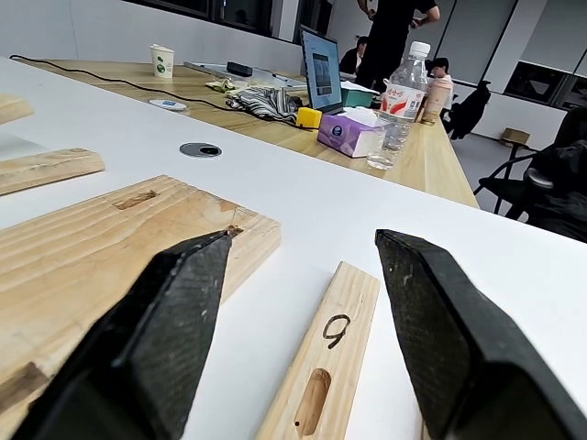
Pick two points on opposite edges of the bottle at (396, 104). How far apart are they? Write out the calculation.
True span ≈ 6.8 cm
Endpoints: (382, 101), (418, 109)
Apparent span = √((418 − 382)² + (109 − 101)²) = 37 px
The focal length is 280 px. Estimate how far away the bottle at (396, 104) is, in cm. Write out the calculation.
Depth = focal length × true span ÷ apparent span = 280 × 6.8 ÷ 37 = 51.5 cm
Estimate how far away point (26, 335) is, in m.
0.126
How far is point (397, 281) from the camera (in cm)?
8.3
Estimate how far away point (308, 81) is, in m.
0.749
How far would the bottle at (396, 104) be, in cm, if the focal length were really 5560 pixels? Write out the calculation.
Depth = focal length × true span ÷ apparent span = 5560 × 6.8 ÷ 37 = 1021.8 cm
